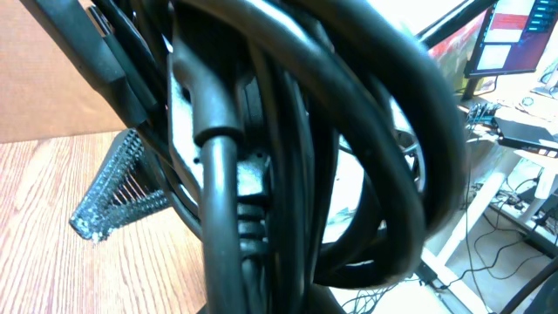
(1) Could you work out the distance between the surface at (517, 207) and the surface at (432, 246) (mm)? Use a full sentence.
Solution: In the real scene, the surface at (517, 207) and the surface at (432, 246) are separated by 778mm, point to point.
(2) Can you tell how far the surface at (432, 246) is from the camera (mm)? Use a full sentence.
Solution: The distance between the camera and the surface at (432, 246) comes out to 1679mm.
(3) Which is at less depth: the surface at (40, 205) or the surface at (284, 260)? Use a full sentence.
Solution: Of the two, the surface at (40, 205) and the surface at (284, 260), the one nearest the camera is the surface at (284, 260).
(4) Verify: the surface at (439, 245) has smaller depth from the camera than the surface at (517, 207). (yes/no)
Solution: yes
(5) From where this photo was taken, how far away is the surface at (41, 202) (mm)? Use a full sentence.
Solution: Measured from the camera, the surface at (41, 202) is 540mm away.
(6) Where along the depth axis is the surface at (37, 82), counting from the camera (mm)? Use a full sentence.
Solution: Seen from the camera, the surface at (37, 82) lies at a depth of 636mm.
